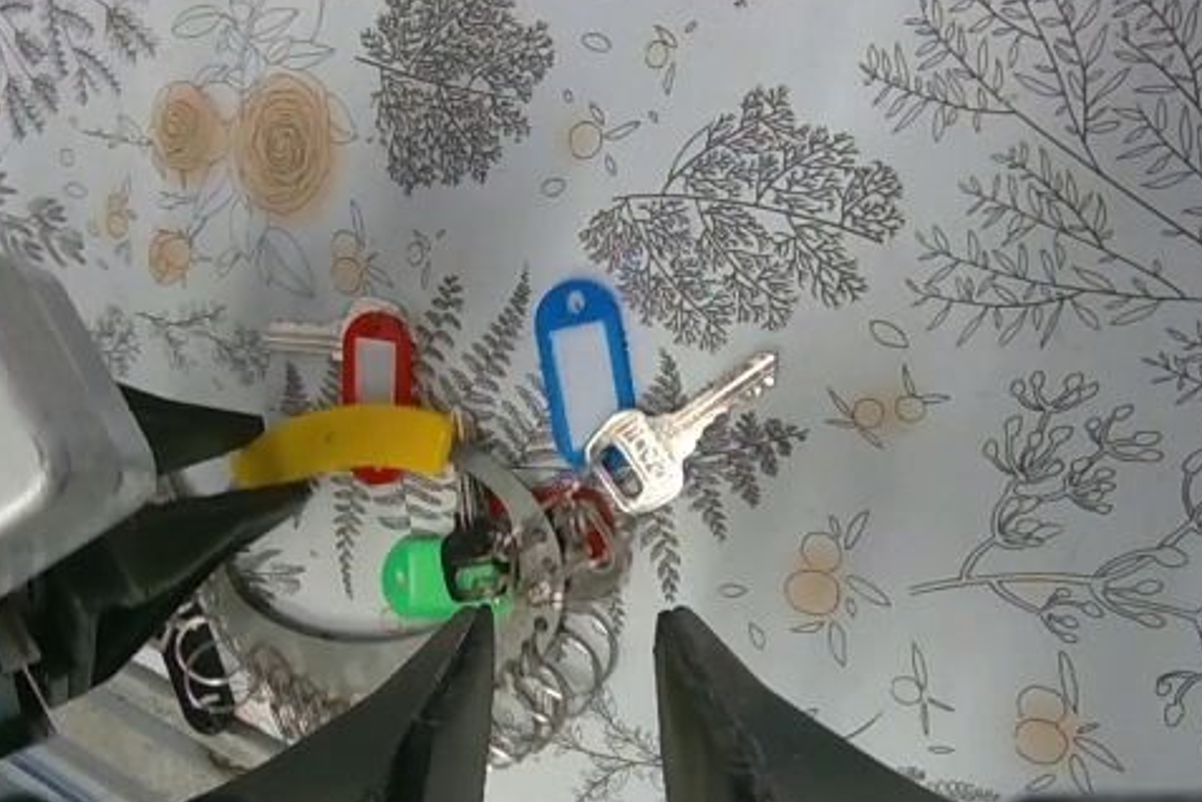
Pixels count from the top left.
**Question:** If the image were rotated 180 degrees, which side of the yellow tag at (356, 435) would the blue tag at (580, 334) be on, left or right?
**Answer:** left

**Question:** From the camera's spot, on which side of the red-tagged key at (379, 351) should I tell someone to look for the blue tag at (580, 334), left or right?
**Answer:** right

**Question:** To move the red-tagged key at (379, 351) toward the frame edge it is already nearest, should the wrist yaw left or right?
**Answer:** right

